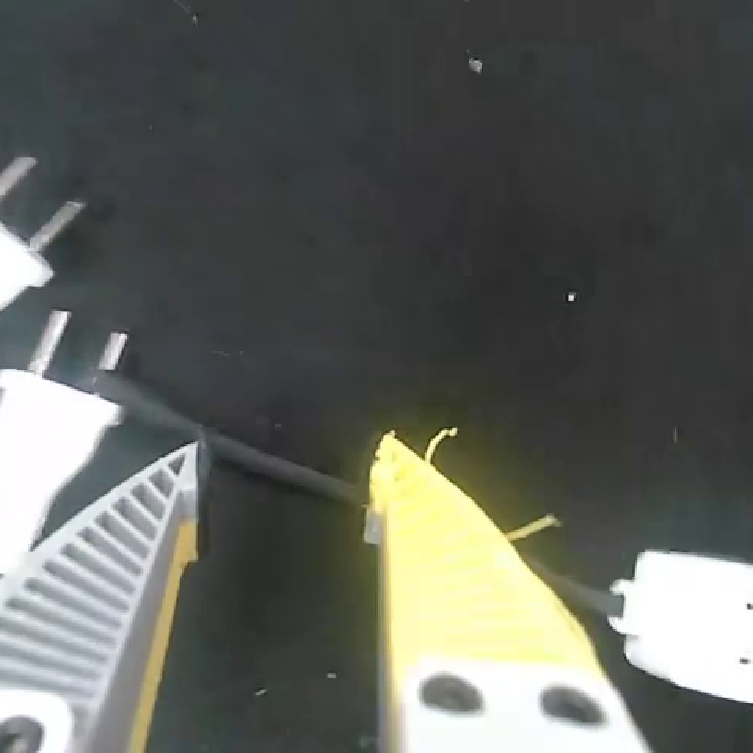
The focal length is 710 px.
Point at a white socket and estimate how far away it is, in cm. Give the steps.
Pixel: (709, 620)
Opposite edges: (692, 690), (717, 557)
Size in the image = √((717 − 692)² + (690 − 557)²) = 135 px
Actual size ≈ 3.0 cm
Distance from the camera = focal length × actual size / size in the image = 710 × 3.0 / 135 = 15.8 cm
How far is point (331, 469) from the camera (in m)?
0.167
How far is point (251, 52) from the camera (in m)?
0.183
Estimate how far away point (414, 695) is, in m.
0.072
